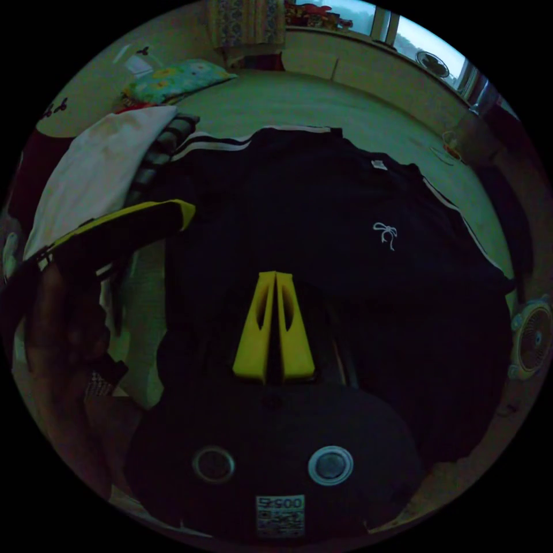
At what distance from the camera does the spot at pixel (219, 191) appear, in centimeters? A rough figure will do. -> 21
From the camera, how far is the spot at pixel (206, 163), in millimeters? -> 220
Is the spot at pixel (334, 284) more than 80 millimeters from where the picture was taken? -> Yes
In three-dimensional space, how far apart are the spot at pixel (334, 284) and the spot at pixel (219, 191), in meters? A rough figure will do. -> 0.21
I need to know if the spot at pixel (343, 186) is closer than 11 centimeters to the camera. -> No
